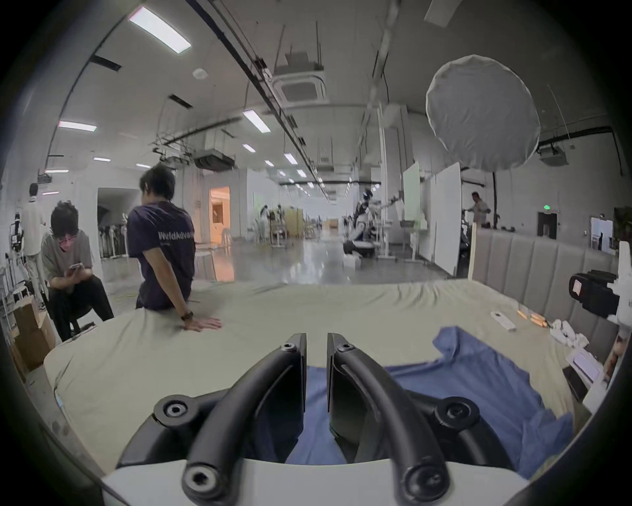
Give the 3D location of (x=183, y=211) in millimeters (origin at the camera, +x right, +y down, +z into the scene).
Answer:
(-661, -212, 768)

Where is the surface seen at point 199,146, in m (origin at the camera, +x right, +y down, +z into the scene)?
(-4.551, -4.204, 5.608)

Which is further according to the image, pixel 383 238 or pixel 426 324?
pixel 383 238

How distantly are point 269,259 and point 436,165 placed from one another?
662.0 cm

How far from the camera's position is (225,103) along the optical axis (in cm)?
379.6

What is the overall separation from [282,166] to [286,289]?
7.442 metres

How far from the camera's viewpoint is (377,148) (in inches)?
248.39

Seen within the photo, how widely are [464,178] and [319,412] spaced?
10.489 metres

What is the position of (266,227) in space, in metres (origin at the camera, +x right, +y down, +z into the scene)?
(-1.823, -0.965, 6.663)

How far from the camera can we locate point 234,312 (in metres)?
0.729

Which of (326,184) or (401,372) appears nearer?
(401,372)

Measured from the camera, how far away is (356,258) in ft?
10.843

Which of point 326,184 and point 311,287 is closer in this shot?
point 311,287

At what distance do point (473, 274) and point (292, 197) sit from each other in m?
6.954

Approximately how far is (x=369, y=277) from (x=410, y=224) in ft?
5.700

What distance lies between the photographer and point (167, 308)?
2.260 feet

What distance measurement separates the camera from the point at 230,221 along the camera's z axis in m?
6.740

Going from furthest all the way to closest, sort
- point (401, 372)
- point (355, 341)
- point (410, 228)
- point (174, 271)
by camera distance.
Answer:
1. point (410, 228)
2. point (174, 271)
3. point (355, 341)
4. point (401, 372)

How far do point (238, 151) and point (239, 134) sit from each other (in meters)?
0.695

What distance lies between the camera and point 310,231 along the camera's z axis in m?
6.829

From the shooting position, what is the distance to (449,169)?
2.348 m

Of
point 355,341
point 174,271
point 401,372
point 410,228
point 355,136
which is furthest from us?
point 355,136

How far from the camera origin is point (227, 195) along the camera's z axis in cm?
675.3
